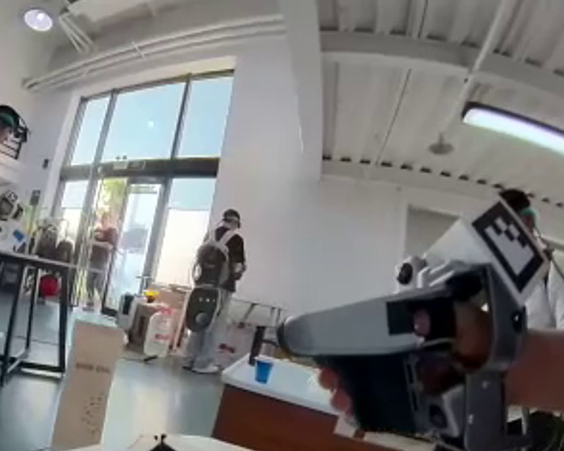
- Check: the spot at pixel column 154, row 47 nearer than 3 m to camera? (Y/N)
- N.
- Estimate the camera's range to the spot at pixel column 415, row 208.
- About 3.69 m.
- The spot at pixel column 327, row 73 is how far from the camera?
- About 2.33 m.
